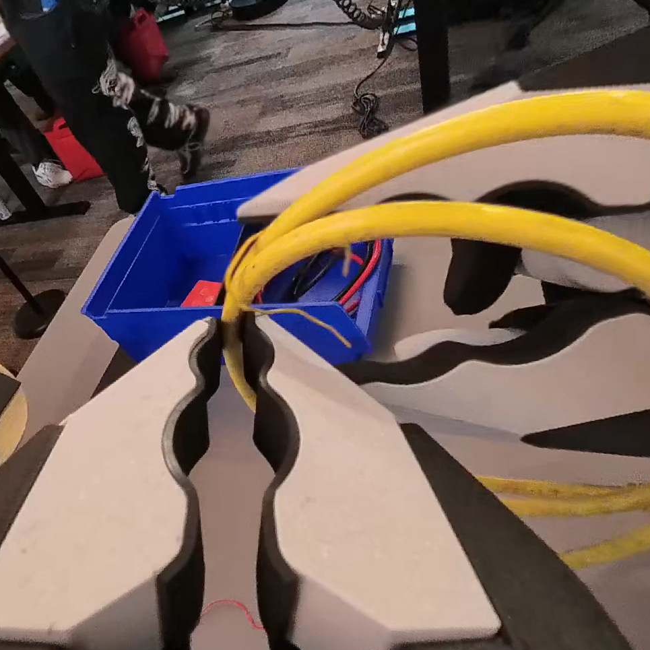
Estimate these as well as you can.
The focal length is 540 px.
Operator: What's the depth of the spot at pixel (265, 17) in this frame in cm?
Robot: 347.6
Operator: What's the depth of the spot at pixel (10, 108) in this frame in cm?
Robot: 239.5
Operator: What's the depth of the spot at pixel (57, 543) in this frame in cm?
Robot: 6.5
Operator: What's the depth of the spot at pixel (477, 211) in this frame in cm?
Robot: 10.0
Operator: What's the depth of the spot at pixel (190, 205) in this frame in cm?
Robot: 67.5
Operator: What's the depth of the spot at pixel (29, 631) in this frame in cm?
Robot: 5.5
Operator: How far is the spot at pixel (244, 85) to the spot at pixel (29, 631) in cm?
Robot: 312.5
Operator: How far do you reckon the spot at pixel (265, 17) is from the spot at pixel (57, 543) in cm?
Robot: 390.8
